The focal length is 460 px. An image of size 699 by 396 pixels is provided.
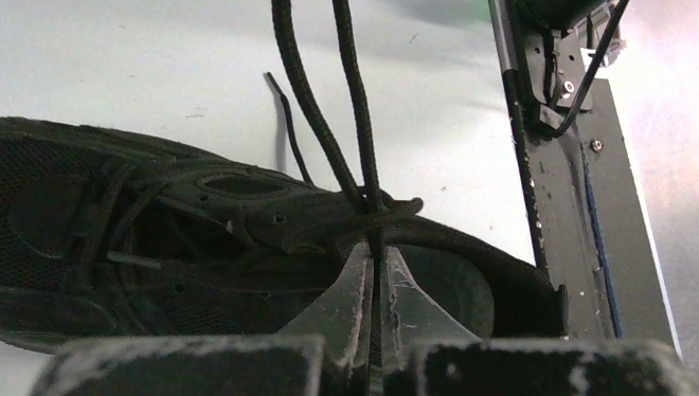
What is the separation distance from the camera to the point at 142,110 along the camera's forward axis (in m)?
0.258

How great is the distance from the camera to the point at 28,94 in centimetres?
24.1

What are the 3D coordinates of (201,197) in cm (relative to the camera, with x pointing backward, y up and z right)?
(-17.3, 0.0, -5.4)

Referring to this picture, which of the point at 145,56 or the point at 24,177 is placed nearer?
the point at 24,177

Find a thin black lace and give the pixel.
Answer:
(362, 126)

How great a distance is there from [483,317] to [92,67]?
0.807 feet

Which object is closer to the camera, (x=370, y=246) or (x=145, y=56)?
(x=370, y=246)

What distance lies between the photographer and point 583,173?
14.29 inches

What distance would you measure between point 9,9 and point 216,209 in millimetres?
182

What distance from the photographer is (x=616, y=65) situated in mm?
423

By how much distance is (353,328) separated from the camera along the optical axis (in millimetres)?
81

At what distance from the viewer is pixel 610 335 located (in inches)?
12.95

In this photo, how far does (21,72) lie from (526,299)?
269 mm

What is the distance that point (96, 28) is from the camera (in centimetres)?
26.2

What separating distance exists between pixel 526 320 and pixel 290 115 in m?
0.180

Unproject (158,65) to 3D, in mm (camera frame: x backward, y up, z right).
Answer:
(-268, 76, -108)

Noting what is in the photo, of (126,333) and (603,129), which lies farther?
(603,129)

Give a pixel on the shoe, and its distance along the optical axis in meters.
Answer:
(144,253), 0.166 meters

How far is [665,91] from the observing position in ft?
1.441
